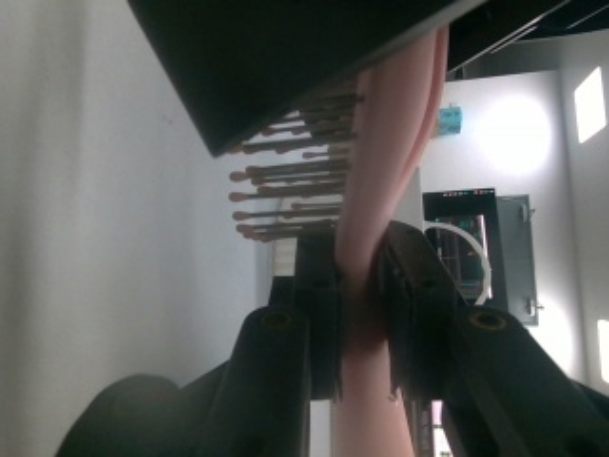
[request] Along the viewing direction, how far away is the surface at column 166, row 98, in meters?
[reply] Around 0.174m
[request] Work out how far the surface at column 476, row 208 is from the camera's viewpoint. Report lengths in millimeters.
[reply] Around 1817mm
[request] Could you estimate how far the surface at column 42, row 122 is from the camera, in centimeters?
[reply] Around 11.6cm
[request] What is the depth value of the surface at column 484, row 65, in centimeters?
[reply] Around 406.9cm
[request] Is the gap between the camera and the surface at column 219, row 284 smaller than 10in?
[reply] Yes
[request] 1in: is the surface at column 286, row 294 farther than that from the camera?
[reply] Yes
